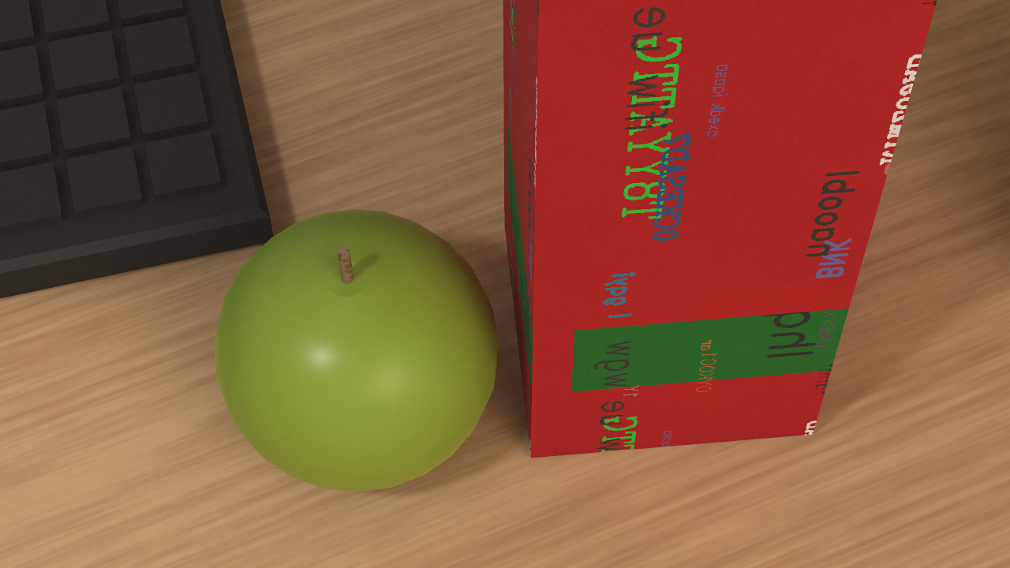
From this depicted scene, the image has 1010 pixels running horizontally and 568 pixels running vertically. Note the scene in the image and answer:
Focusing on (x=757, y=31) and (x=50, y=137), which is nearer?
(x=757, y=31)

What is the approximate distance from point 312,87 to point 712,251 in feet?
0.523

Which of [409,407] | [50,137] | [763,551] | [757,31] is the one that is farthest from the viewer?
[50,137]

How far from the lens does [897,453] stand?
1.367 ft

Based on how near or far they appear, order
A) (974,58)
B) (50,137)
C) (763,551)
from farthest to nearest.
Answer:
(974,58) → (50,137) → (763,551)

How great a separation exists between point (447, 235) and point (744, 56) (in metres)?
0.158

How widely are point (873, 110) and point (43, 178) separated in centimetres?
21.1

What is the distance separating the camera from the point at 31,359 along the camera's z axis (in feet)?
1.414

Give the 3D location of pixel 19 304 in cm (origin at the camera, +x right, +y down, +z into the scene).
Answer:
(-11.6, 0.5, 43.9)

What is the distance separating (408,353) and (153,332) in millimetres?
90

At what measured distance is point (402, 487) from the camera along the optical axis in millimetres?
412

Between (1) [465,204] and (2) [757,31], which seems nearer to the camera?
(2) [757,31]

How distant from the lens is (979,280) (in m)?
0.442

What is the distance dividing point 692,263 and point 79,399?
0.155 metres

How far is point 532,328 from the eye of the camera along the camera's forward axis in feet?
1.218

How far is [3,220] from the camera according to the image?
1.417 feet

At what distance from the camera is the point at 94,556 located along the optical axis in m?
0.403

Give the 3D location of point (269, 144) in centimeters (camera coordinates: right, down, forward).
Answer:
(-6.0, -3.5, 46.5)

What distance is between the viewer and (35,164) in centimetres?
44.5

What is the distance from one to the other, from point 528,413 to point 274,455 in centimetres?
6.0

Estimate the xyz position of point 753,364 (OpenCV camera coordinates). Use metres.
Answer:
(0.053, 0.017, 0.389)

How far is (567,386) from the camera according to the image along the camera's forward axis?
0.390 metres
